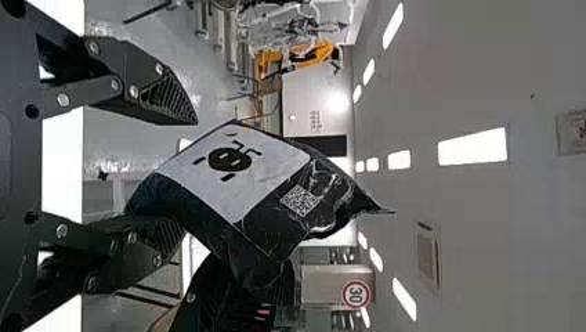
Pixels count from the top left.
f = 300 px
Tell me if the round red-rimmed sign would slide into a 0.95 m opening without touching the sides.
Yes.
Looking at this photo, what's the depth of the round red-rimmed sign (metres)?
4.68
